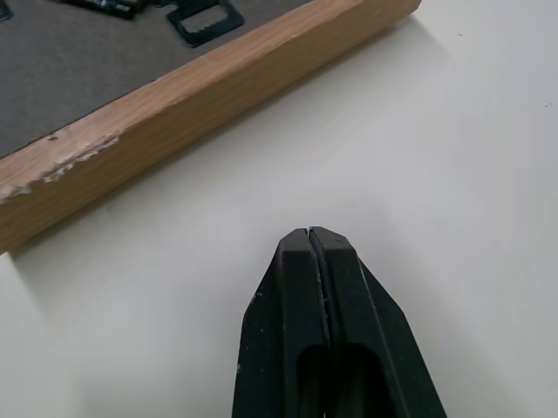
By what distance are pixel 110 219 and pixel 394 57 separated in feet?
0.415

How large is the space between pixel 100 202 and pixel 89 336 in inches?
1.62

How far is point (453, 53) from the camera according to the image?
0.145 m

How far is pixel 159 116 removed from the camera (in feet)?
0.322

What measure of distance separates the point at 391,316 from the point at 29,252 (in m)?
0.105

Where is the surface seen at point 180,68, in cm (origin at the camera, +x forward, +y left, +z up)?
(10.4, 2.9, 4.3)

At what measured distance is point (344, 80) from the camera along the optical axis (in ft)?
0.447

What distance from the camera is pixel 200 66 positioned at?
10.4cm

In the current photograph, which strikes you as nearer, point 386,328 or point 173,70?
point 386,328

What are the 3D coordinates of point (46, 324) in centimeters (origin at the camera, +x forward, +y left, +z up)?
(9.7, 6.5, -3.3)

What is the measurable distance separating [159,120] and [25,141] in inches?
1.38

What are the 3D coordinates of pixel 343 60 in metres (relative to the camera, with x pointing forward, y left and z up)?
(0.139, -0.028, 0.061)

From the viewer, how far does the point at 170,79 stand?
0.334 ft

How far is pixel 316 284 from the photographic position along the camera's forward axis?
68mm

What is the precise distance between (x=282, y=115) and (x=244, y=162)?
0.025m

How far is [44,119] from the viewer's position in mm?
94

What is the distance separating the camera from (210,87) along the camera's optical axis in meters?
0.103

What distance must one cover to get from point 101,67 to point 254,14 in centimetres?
5.2

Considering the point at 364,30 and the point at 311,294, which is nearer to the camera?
the point at 311,294

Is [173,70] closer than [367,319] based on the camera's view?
No

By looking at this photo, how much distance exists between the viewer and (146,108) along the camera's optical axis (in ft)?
0.319
